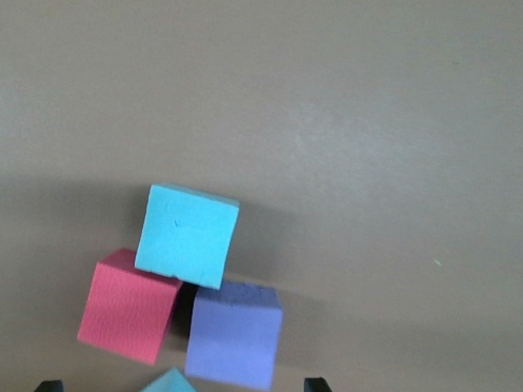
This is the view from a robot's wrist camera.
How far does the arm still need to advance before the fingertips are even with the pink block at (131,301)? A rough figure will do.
about 12 cm
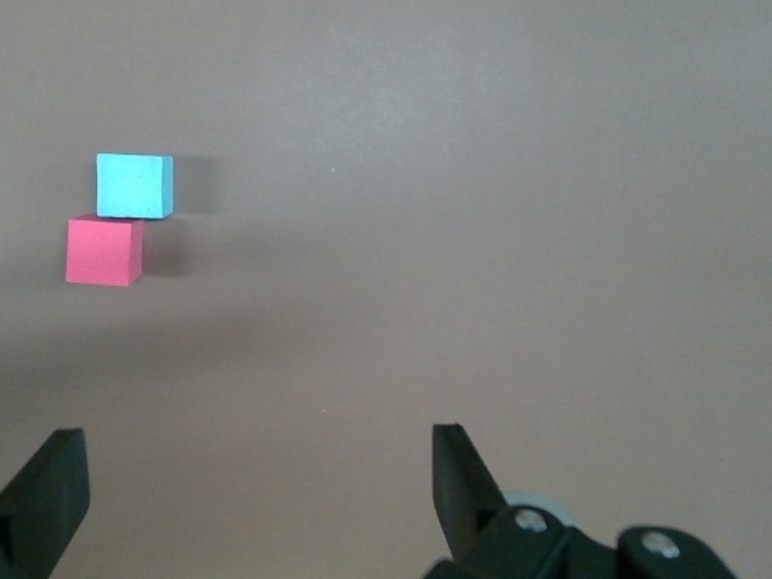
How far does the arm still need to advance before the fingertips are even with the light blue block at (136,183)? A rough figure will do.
about 39 cm
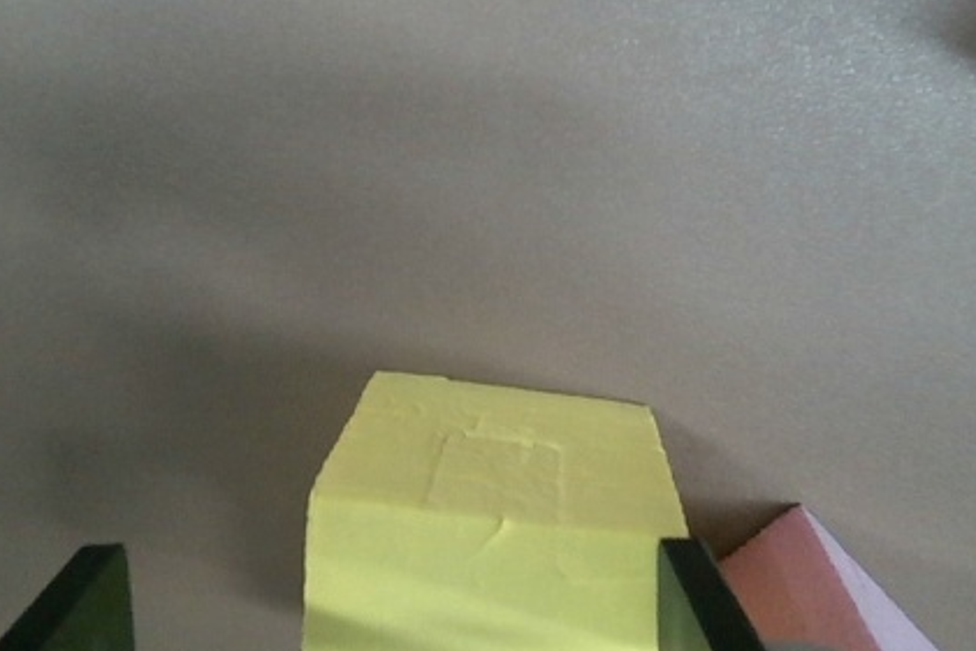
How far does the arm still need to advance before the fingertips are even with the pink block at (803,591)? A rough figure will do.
about 1 cm
